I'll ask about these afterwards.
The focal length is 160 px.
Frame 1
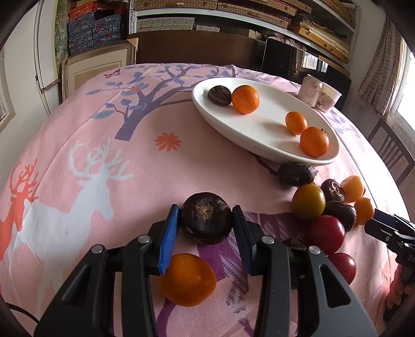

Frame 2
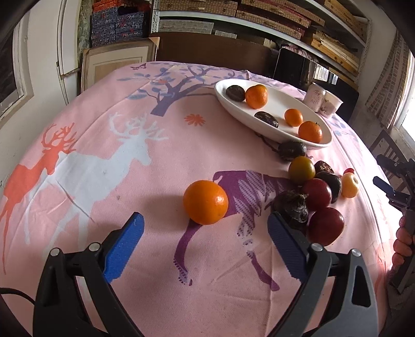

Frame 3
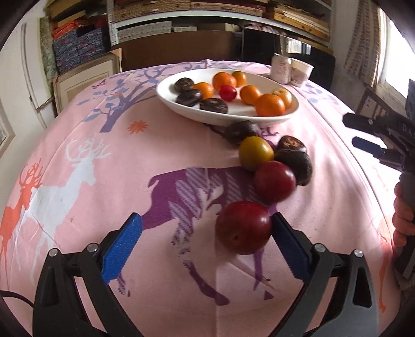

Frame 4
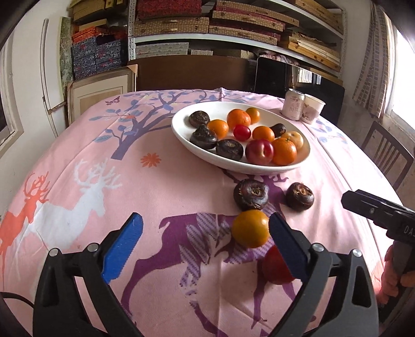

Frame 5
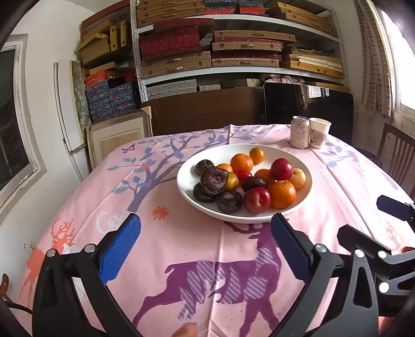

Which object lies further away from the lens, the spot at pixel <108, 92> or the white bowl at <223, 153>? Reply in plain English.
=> Looks like the spot at pixel <108, 92>.
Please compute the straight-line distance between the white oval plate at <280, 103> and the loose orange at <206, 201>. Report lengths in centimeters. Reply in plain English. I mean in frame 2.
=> About 35.2 centimetres apart.
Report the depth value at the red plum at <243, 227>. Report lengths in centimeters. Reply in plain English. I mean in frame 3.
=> Looks like 9.6 centimetres.
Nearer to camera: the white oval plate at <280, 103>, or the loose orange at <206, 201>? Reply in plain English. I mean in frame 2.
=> The closer one is the loose orange.
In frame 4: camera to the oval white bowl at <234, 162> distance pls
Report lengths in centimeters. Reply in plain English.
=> The oval white bowl at <234, 162> sits about 17.7 centimetres away.
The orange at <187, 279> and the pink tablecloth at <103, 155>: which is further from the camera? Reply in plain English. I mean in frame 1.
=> My answer is the pink tablecloth.
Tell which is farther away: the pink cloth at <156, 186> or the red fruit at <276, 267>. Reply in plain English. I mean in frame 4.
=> I think the pink cloth.
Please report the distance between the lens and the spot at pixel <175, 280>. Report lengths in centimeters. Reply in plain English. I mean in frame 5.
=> Approximately 15.5 centimetres.
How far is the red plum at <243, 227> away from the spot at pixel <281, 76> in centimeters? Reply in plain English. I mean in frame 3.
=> Just about 46.5 centimetres.
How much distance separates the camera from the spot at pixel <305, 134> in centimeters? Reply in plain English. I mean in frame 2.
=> Around 22.4 centimetres.
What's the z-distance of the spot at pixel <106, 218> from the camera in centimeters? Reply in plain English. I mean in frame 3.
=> I'd say 12.7 centimetres.
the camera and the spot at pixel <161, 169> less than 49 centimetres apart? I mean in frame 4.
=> yes
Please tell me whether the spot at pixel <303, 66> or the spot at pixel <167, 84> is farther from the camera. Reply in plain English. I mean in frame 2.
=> The spot at pixel <303, 66>, by depth.
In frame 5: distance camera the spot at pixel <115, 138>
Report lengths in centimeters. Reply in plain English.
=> It's roughly 112.9 centimetres from the lens.
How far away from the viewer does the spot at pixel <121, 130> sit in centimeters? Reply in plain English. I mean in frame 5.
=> 111.3 centimetres.
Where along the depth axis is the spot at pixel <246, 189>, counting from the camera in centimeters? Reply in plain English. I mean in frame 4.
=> Somewhere near 17.3 centimetres.
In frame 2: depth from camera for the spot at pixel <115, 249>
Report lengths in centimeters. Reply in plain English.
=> The camera is 6.6 centimetres from the spot at pixel <115, 249>.
